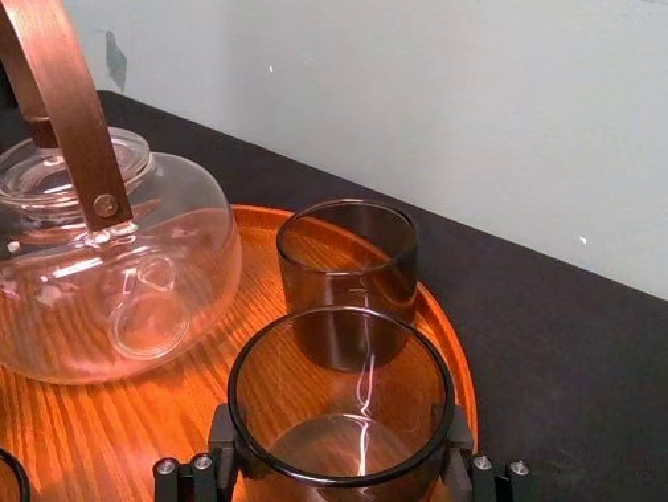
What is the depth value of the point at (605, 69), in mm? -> Around 283 mm.
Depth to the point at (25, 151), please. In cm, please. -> Depth: 25.8 cm.
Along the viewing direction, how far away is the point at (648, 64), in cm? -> It's roughly 26.8 cm from the lens.
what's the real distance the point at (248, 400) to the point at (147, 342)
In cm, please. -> The distance is about 8.9 cm.
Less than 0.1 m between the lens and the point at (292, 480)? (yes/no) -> No.
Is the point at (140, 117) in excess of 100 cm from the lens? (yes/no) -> No.
